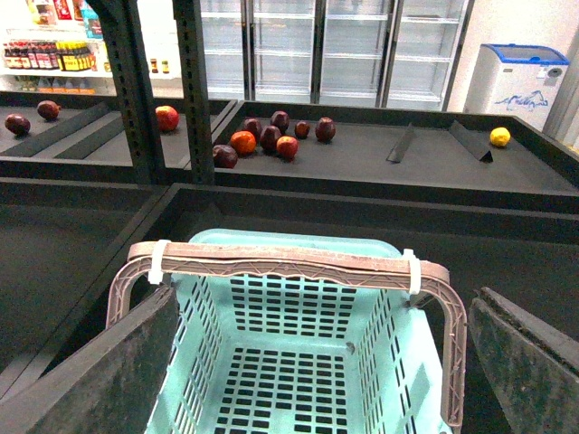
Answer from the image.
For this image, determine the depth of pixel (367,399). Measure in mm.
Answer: around 483mm
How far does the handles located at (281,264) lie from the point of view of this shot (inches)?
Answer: around 11.2in
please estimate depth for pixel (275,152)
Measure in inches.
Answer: around 52.4in
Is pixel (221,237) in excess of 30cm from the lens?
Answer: yes
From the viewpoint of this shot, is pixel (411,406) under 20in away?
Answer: yes
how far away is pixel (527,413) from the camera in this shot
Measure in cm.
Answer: around 7.9cm
